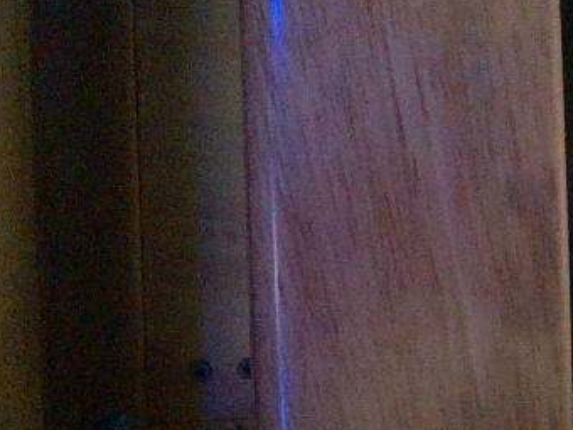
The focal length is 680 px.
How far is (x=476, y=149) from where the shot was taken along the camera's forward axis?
0.290ft

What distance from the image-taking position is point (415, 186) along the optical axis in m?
0.088

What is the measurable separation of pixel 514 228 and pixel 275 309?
0.033 metres

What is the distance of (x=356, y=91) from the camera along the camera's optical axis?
89mm

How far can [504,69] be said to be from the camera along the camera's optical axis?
0.293 ft

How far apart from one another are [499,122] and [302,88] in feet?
0.086

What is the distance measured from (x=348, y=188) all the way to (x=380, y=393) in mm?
27

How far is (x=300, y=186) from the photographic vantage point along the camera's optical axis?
0.289ft

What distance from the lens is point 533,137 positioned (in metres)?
0.089

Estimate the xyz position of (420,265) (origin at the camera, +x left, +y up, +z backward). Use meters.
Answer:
(-0.018, -0.007, -0.087)

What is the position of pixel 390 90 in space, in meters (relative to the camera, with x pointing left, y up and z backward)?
(-0.014, 0.016, -0.089)

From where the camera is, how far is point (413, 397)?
0.086 m

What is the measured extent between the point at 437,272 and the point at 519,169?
18mm

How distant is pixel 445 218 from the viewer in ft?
0.287

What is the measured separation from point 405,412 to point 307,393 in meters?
0.013

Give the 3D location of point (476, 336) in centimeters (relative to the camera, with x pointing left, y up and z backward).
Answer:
(-2.5, -1.6, -8.6)

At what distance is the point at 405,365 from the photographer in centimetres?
8.6
